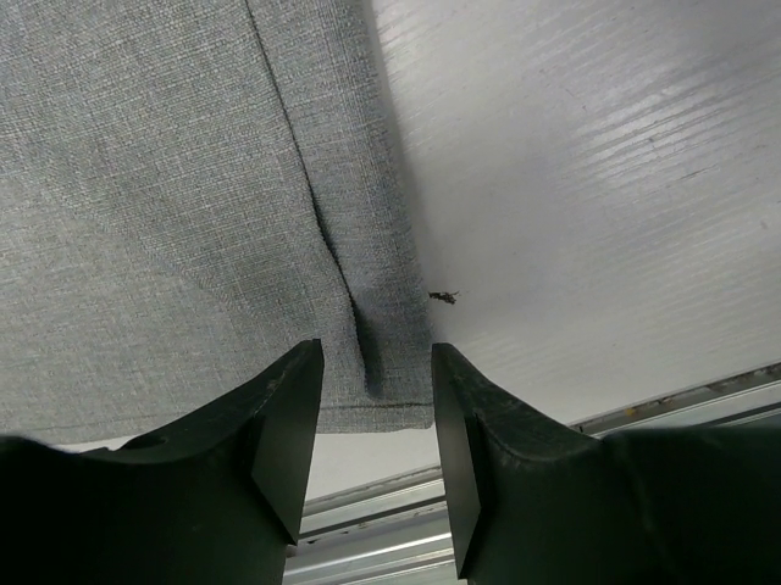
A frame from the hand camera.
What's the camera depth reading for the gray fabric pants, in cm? The depth is 16 centimetres.
